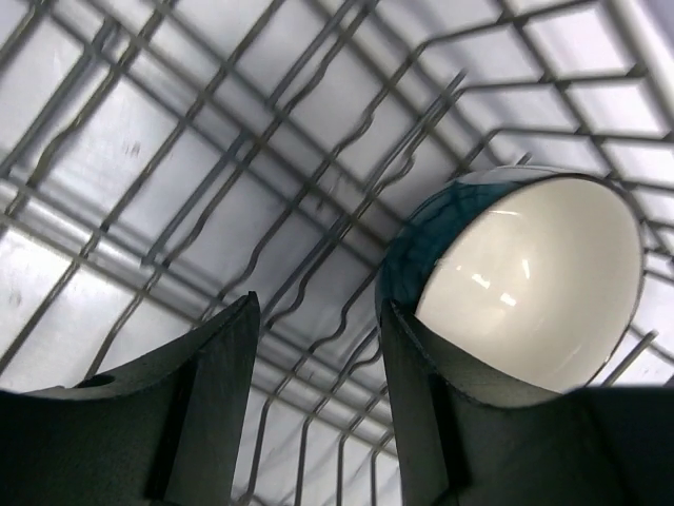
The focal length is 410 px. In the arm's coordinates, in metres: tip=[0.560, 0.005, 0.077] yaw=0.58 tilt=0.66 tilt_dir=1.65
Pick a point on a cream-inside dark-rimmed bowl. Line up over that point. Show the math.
Cream-inside dark-rimmed bowl: at (520, 271)
Going straight down, the gripper lands at: (284, 259)
Error right in the image ≈ 0.093 m
Error up in the image ≈ 0.001 m
Image right, in the arm's axes = (cos(yaw), sin(yaw)) = (cos(0.58), sin(0.58)) = (0.836, 0.548)
Image up, in the arm's axes = (-sin(yaw), cos(yaw)) = (-0.548, 0.836)
Move = error right * image right + error up * image up = 0.093 * (0.836, 0.548) + 0.001 * (-0.548, 0.836) = (0.077, 0.052) m
Target = tip + move = (0.560, 0.005) + (0.077, 0.052) = (0.637, 0.057) m
Distance to move = sqrt(0.077^2 + 0.052^2) = 0.093 m
Lined up before the move (within 0.02 m)? 0.093 >= 0.02, so no
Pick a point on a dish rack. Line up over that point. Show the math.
Dish rack: at (204, 152)
Going straight down, the gripper lands at: (284, 259)
Error right in the image ≈ -0.033 m
Error up in the image ≈ 0.050 m
Image right, in the arm's axes = (cos(yaw), sin(yaw)) = (cos(0.58), sin(0.58)) = (0.836, 0.548)
Image up, in the arm's axes = (-sin(yaw), cos(yaw)) = (-0.548, 0.836)
Move = error right * image right + error up * image up = -0.033 * (0.836, 0.548) + 0.050 * (-0.548, 0.836) = (-0.055, 0.024) m
Target = tip + move = (0.560, 0.005) + (-0.055, 0.024) = (0.505, 0.029) m
Distance to move = sqrt((-0.055)^2 + 0.024^2) = 0.060 m
Lined up before the move (within 0.02 m)? 0.060 >= 0.02, so no
